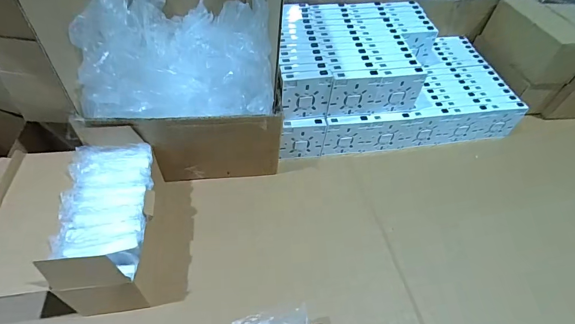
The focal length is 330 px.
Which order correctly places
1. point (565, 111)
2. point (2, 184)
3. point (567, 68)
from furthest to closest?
point (565, 111), point (567, 68), point (2, 184)

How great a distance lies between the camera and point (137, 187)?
1.521ft

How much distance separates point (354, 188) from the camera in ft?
2.057

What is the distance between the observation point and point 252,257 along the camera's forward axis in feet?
1.741

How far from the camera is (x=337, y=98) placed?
0.579m

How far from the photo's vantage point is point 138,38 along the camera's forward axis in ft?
1.933

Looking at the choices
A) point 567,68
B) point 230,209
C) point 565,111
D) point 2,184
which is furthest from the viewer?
point 565,111

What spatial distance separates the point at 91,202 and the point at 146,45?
0.996 ft

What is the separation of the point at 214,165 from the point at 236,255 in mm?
160

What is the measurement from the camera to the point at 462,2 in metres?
0.784

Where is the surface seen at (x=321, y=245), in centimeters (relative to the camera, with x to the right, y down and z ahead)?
(5.7, 14.1, 55.3)

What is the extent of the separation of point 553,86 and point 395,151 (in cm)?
37.9

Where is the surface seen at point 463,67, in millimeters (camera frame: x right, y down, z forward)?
(402, -215, 746)

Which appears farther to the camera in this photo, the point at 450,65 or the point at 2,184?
the point at 450,65

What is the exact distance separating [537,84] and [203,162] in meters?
0.709

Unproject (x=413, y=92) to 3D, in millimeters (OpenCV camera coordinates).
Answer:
(234, -128, 605)

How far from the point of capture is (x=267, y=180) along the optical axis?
2.050ft

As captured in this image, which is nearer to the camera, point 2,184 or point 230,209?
point 2,184

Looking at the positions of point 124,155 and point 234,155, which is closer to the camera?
point 124,155

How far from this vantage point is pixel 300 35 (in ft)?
2.029

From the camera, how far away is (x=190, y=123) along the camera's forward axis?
1.623ft

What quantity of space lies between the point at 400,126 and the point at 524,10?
1.376ft

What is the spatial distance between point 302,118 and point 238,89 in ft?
0.446
